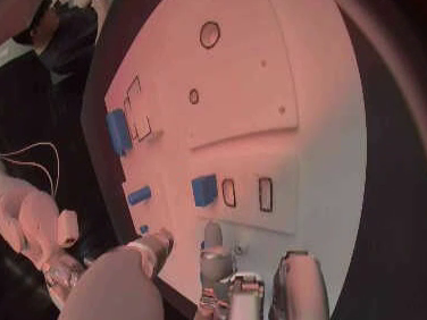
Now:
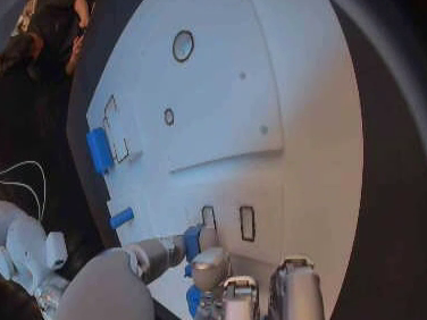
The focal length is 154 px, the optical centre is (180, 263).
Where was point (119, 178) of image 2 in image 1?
[138, 157]
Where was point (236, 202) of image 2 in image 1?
[255, 175]
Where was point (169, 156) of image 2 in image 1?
[192, 133]
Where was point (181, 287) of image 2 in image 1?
[192, 265]
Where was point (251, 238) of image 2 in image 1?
[269, 209]
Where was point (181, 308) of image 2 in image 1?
[190, 288]
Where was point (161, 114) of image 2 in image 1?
[186, 93]
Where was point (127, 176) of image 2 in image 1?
[146, 155]
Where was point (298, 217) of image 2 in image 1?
[311, 190]
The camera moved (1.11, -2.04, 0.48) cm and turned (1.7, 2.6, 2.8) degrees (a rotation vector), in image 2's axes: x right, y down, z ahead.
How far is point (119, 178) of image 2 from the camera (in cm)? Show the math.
Match in image 1: (138, 157)
Lens distortion: too large to triangulate
Depth: about 23.3 cm
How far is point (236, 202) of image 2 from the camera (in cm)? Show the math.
Match in image 1: (255, 175)
Lens distortion: too large to triangulate
Depth: about 11.1 cm
